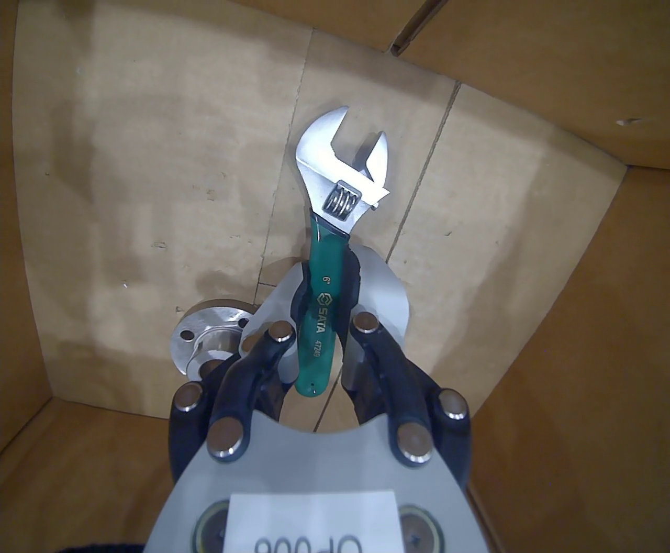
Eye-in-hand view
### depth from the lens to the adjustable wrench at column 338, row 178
10.3 centimeters

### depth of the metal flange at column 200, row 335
12.8 centimeters

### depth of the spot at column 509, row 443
15.0 centimeters

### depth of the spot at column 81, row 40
8.3 centimeters

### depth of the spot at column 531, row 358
15.2 centimeters

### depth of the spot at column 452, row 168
11.2 centimeters

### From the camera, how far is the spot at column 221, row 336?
12.6 centimeters

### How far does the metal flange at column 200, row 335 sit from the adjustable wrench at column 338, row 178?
10.2 centimeters

